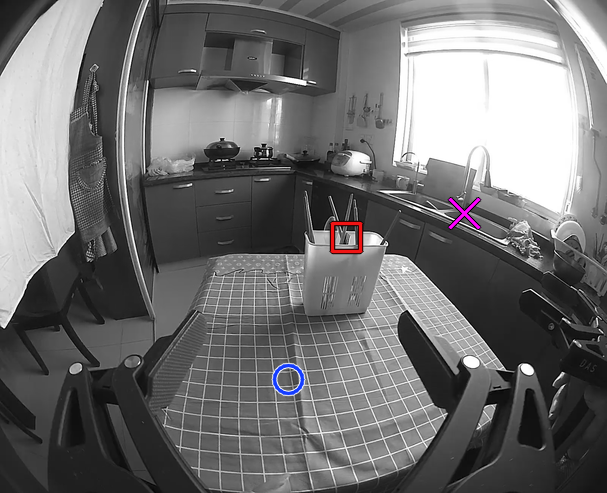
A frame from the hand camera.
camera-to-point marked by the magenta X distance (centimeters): 111.9
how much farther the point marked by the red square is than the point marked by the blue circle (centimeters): 11.3
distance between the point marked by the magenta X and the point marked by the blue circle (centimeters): 133.0
